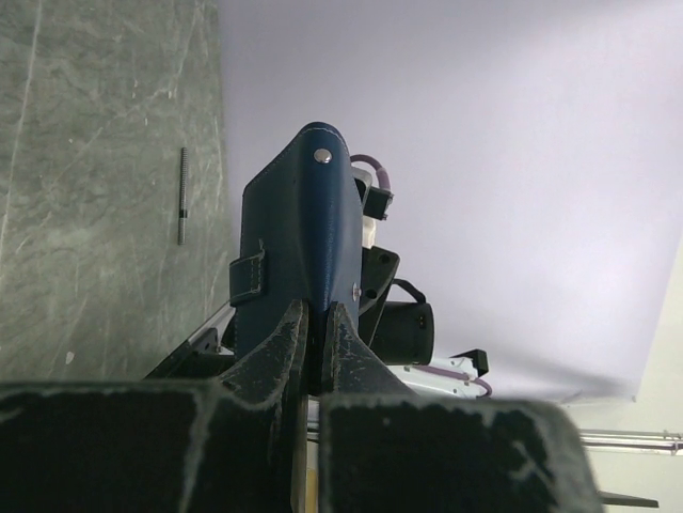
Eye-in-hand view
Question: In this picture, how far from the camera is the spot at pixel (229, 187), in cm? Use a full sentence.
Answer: From the viewpoint of this photo, the spot at pixel (229, 187) is 74.5 centimetres away.

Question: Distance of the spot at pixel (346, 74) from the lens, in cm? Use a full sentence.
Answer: From the lens, the spot at pixel (346, 74) is about 73.5 centimetres away.

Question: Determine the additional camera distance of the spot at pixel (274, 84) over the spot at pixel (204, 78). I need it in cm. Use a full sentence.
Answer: Depth-wise, the spot at pixel (274, 84) exceeds the spot at pixel (204, 78) by 12.0 centimetres.

